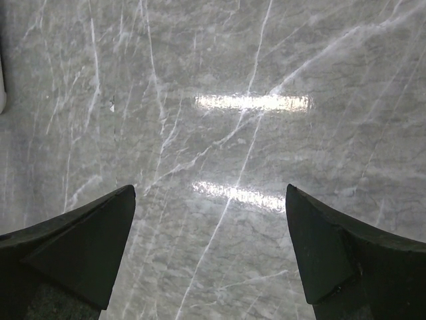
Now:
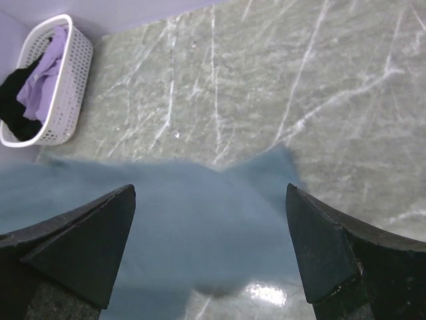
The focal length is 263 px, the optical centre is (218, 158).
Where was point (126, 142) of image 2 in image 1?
[60, 116]
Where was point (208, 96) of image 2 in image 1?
[139, 44]
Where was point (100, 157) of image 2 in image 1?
[39, 134]
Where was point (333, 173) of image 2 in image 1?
[328, 180]
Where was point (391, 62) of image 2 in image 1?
out of view
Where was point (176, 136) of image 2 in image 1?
[111, 109]
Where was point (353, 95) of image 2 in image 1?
[373, 35]
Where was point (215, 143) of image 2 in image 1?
[158, 122]
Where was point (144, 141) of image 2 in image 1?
[77, 116]
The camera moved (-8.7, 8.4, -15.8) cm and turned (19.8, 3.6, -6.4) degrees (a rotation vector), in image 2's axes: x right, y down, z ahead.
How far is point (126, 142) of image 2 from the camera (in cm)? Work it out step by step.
Match in image 1: (60, 116)
Lens distortion: small
Corrected for the turn = (60, 116) rotated by (-19.8, -3.6, 6.4) degrees = (39, 189)
Parallax in x = 39 - 126 = -87 px
Pixels from centre = 39 - 218 = -179 px
Depth = (focal length * move right - pixels from centre * move ahead) / parallax = (263 * (-8.7) - (-179) * (-15.8)) / (-87) = (-2288.1 - 2828.2) / (-87) = -5116.3 / (-87) = 58.8 cm
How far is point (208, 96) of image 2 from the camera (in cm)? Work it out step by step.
Match in image 1: (139, 44)
Lens distortion: small
Corrected for the turn = (139, 44) rotated by (-19.8, -3.6, 6.4) degrees = (136, 132)
Parallax in x = 136 - 208 = -72 px
Pixels from centre = 136 - 218 = -82 px
Depth = (focal length * move right - pixels from centre * move ahead) / parallax = (263 * (-8.7) - (-82) * (-15.8)) / (-72) = (-2288.1 - 1295.6) / (-72) = -3583.7 / (-72) = 49.8 cm
